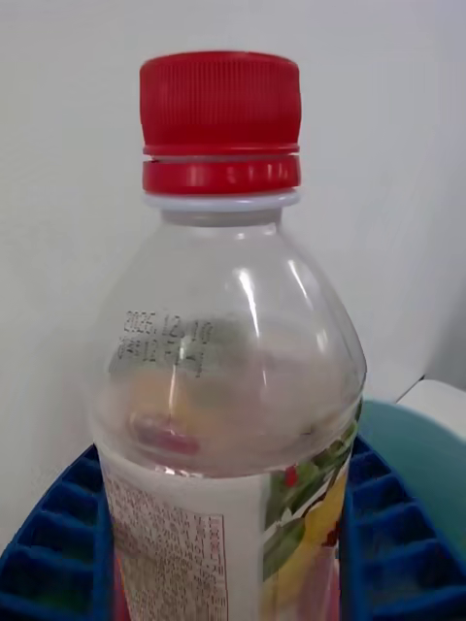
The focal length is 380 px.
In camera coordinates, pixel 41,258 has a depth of 21 centimetres.
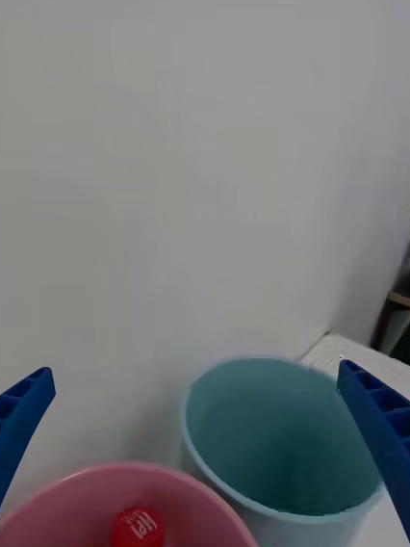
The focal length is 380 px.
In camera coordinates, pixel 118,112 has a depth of 24 centimetres.
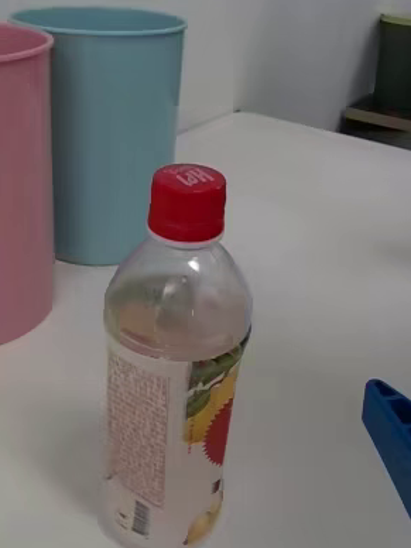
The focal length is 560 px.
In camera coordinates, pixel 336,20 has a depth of 129 centimetres.
